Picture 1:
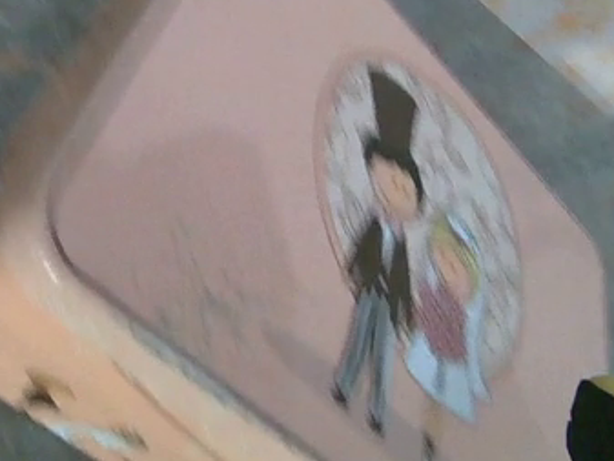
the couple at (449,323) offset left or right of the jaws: Right by 7.6 cm.
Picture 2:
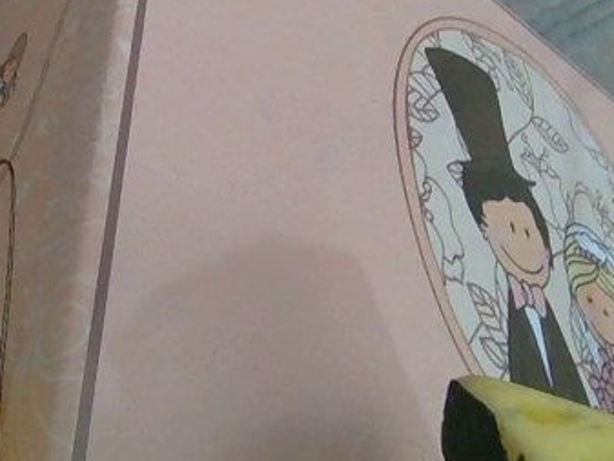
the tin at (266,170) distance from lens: 10.4 cm.
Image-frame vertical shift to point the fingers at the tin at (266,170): Up.
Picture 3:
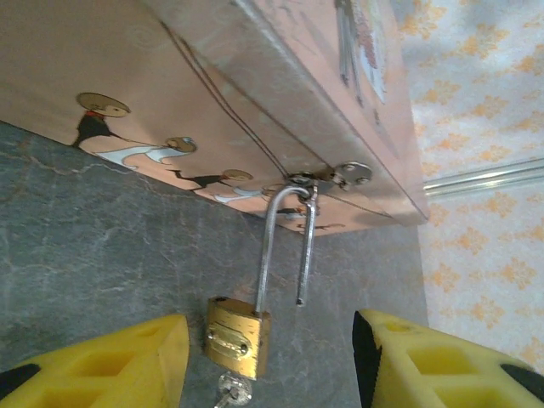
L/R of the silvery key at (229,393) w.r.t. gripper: Left.
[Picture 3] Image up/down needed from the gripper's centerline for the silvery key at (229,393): Down.
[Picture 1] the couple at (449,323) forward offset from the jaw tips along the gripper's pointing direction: 11.3 cm.
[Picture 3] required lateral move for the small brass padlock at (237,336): Left.
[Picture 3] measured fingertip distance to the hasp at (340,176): 6.5 cm.
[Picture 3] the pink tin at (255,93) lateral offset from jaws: Left by 0.5 cm.
